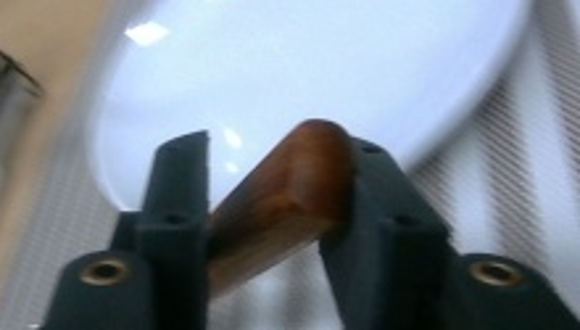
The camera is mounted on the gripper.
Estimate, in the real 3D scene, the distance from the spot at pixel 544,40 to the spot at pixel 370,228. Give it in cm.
About 15 cm.

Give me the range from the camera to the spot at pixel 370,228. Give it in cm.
The depth is 8 cm.

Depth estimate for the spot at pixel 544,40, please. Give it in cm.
Approximately 21 cm.

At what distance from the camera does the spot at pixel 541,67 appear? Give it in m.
Close to 0.20 m.

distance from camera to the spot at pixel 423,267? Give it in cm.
Roughly 8 cm from the viewpoint.

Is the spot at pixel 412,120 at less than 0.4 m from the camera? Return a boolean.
True

